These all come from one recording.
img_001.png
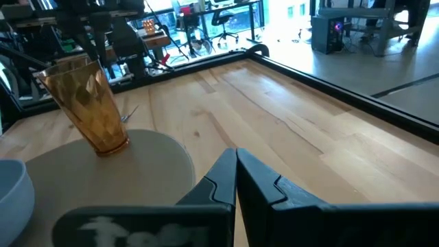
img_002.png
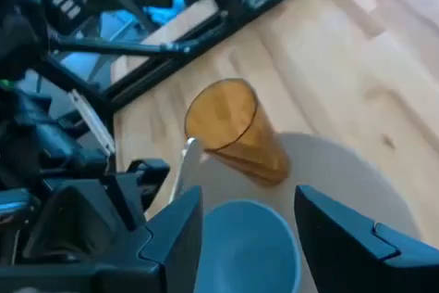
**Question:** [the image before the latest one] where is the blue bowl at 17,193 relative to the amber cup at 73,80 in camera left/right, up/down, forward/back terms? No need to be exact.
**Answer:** left: 18 mm, then down: 137 mm, then back: 67 mm

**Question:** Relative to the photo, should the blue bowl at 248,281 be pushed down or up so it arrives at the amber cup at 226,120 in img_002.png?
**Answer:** up

